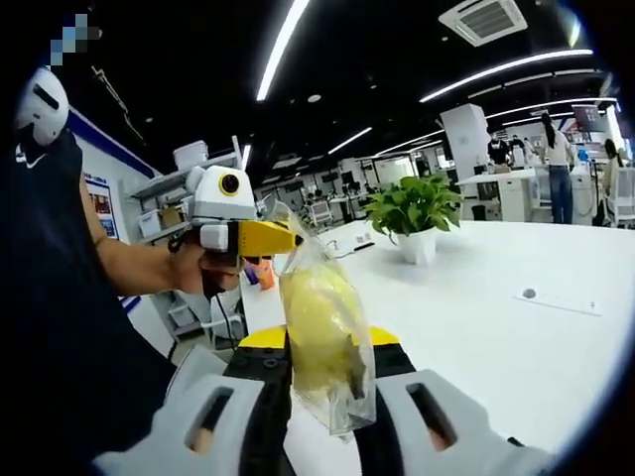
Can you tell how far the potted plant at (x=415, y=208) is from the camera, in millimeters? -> 604 millimeters
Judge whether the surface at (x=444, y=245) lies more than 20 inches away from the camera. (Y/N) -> Y
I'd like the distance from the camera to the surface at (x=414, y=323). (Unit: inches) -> 16.5 inches
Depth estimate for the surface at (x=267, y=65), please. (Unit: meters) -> 1.706 meters
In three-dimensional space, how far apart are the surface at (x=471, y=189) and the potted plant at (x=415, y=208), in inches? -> 180.0 inches
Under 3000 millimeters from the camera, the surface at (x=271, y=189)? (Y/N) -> N
